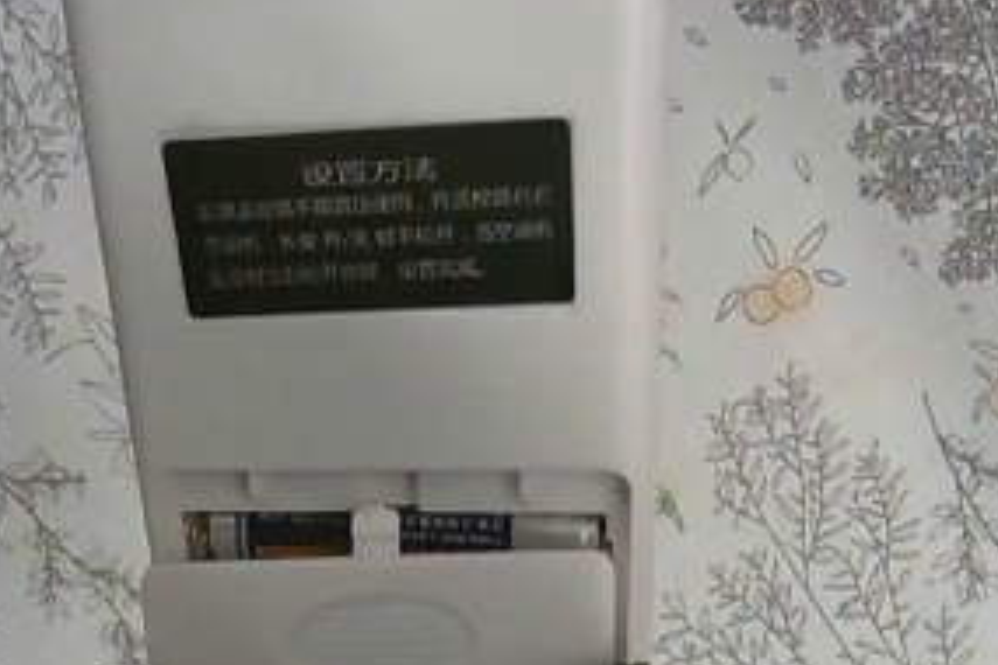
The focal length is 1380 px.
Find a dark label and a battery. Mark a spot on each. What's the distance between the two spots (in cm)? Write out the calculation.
Dark label: at (383, 218), depth ≈ 12.5 cm
Battery: at (236, 533), depth ≈ 14.4 cm
Offset in the image plane ≈ 3.3 cm
Depth offset = 14.4 − 12.5 = 1.9 cm
Distance = √(offset in the image plane² + depth offset²) = √(3.3² + 1.9²) = 3.8 cm
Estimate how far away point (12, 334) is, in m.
0.32
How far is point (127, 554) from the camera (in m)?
0.33
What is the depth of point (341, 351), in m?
0.13
